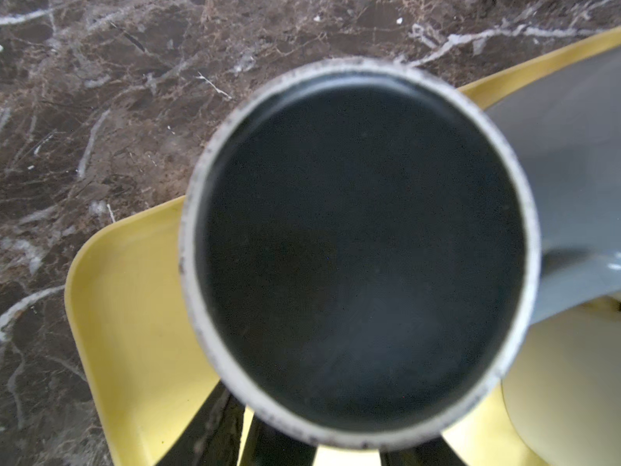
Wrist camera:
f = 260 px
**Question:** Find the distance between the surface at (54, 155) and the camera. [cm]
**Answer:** Estimated at 15.1 centimeters.

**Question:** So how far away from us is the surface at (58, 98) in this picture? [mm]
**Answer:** Maybe 154 millimeters.

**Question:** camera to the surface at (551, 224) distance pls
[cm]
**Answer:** Around 7.2 centimeters.

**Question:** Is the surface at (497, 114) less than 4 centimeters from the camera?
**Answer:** No

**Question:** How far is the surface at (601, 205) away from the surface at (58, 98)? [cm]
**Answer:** Around 24.8 centimeters.

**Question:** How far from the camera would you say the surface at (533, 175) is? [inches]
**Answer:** Around 2.9 inches.

